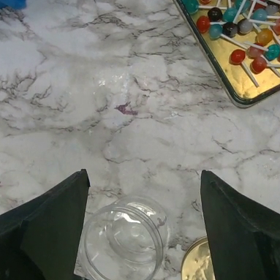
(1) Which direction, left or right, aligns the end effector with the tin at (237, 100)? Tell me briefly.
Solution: Right, I think.
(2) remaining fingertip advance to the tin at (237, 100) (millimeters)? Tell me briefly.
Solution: Roughly 107 millimeters.
